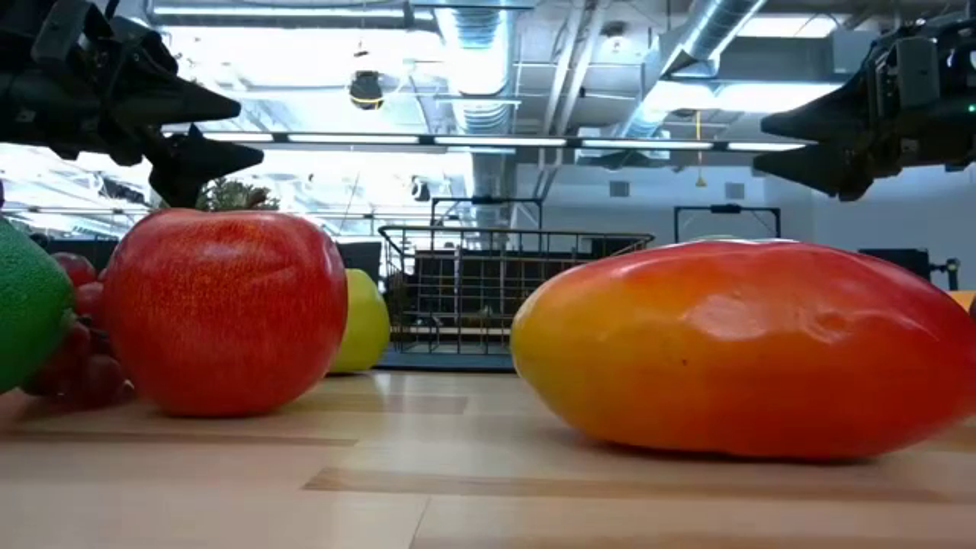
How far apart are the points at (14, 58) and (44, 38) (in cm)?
13.3
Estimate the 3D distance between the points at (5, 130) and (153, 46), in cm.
12.1
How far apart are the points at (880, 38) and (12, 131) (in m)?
0.67
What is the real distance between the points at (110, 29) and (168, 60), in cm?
8.9
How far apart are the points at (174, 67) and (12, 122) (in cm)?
12.3
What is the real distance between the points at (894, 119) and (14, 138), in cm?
63.2
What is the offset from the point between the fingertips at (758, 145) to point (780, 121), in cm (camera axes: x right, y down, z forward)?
-0.8, -0.7, -4.6
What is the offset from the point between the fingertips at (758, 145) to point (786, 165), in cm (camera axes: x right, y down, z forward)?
3.9, 1.2, 2.6
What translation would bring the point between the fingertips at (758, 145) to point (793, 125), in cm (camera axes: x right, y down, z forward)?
-0.1, -0.2, -5.2
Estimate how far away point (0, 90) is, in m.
0.35
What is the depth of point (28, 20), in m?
0.37
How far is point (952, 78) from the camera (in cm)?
36.9
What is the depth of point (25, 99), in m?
0.35
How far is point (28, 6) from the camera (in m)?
0.37
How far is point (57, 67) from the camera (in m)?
0.29
